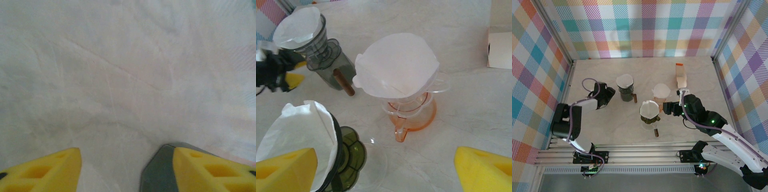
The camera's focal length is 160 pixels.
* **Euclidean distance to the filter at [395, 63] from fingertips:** 15.7 centimetres.
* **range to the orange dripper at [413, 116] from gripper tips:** 17.1 centimetres.
